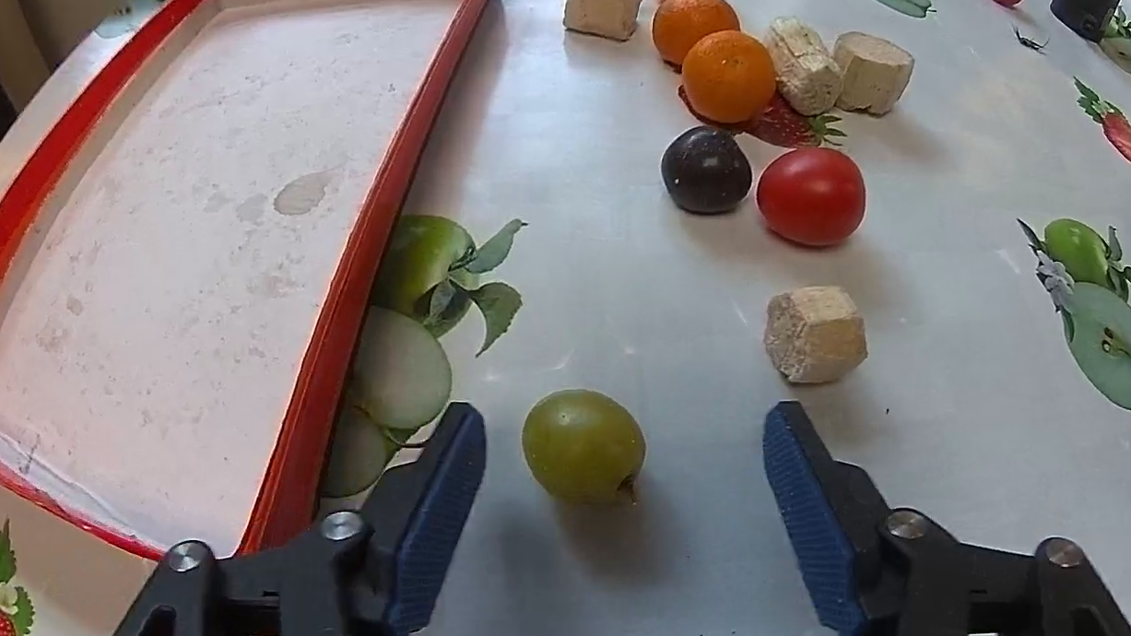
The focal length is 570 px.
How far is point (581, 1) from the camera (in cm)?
23.4
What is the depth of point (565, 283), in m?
0.165
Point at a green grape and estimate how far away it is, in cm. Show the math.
Pixel: (584, 445)
Opposite edges: (522, 447), (646, 447)
Size in pixels = 646 - 522 = 124 px
Actual size: about 2.7 cm
Distance from the camera = focal length * actual size / size in pixels = 570 * 2.7 / 124 = 12.4 cm
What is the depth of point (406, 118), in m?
0.161
